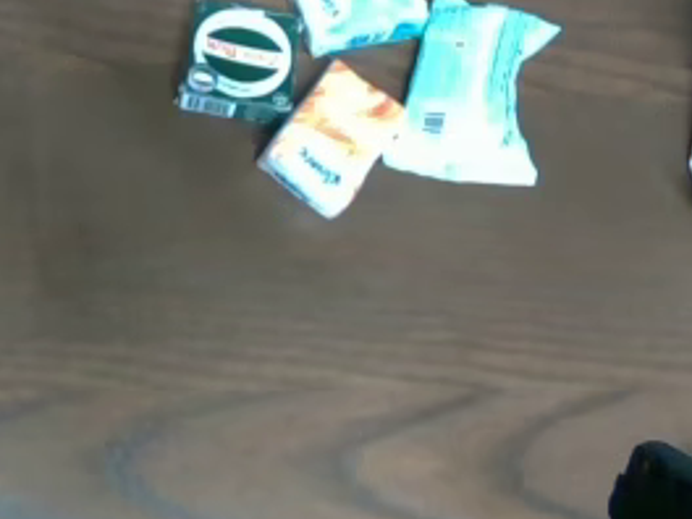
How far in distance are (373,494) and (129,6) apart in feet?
0.996

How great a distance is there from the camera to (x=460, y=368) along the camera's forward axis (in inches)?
19.05

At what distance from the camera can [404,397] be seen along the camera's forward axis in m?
0.470

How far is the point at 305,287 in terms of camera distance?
0.469 m

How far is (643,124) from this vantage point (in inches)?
22.24

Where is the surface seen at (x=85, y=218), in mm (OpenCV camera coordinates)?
(-140, -21, 441)

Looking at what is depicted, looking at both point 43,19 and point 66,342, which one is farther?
point 43,19

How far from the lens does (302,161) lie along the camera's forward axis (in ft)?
1.498

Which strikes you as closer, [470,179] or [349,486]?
[349,486]

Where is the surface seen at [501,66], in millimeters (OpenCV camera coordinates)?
(86, -110, 498)

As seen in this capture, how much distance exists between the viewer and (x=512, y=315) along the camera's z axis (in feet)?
1.646

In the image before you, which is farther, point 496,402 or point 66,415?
point 496,402

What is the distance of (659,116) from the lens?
0.571 metres

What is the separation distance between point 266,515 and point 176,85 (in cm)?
23.8

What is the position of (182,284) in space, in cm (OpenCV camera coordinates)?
(-8.8, 1.3, 44.9)

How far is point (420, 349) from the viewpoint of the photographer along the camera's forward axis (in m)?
0.480

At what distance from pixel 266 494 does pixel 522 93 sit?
28.7 centimetres

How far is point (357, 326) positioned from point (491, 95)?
0.149 metres

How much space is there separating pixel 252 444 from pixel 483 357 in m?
0.137

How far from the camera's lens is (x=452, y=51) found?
504 millimetres

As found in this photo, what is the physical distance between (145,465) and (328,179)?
175mm

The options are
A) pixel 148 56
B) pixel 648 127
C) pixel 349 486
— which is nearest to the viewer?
pixel 349 486

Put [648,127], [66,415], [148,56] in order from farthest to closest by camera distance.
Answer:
[648,127] > [148,56] > [66,415]
